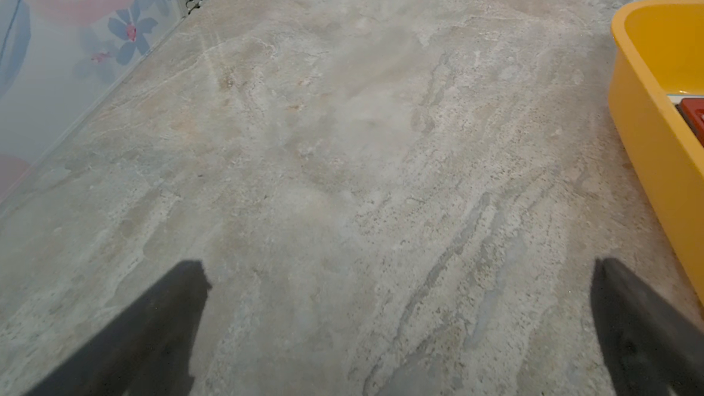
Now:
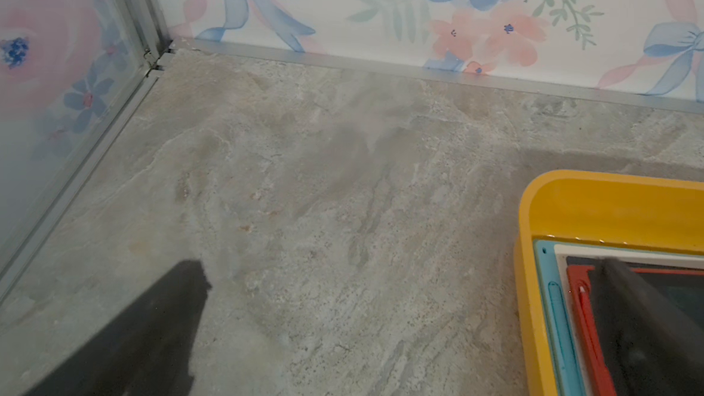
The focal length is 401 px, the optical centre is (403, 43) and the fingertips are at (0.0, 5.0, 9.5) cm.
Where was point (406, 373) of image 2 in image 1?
[498, 221]
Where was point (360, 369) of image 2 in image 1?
[439, 218]
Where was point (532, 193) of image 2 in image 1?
[622, 18]
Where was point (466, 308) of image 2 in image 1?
[560, 162]
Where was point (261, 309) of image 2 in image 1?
[318, 170]
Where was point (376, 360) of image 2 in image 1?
[458, 210]
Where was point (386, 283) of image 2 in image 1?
[459, 144]
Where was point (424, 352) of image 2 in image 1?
[516, 202]
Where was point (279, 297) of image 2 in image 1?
[337, 159]
